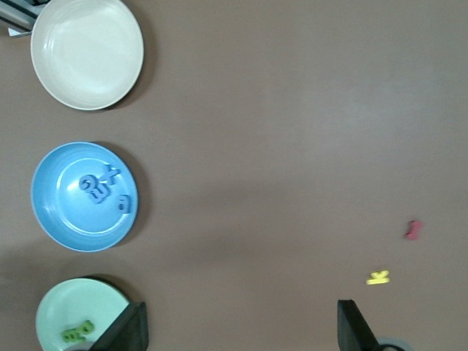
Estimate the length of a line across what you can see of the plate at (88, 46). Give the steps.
True size: about 19.5 cm
Opposite edges: (31, 49), (143, 49)
Apparent size = 143 - 31 = 112 px
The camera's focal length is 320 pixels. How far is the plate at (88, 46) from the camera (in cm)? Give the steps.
Depth = focal length * true size / apparent size = 320 * 19.5 / 112 = 55.7 cm
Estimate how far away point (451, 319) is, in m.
0.56
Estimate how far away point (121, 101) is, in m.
0.56
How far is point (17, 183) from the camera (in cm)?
60.0
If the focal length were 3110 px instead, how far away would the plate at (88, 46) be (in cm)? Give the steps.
Depth = focal length * true size / apparent size = 3110 * 19.5 / 112 = 541.5 cm
